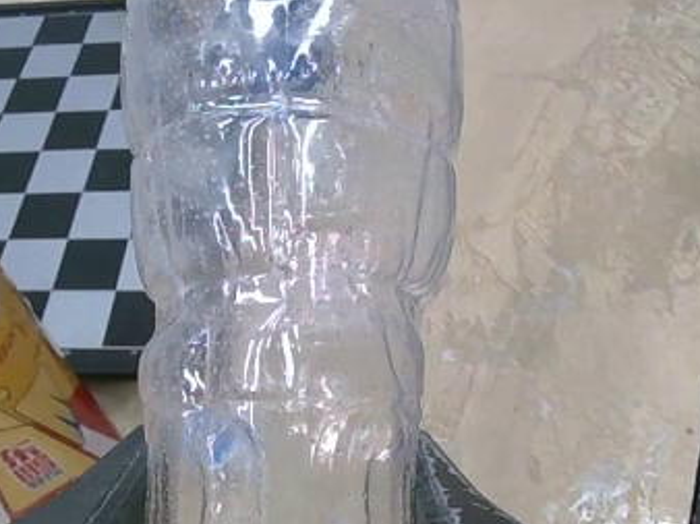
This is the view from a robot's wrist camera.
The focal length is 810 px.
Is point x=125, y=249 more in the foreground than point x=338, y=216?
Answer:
no
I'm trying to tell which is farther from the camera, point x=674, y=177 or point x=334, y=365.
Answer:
point x=674, y=177
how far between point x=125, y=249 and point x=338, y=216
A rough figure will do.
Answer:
35 centimetres
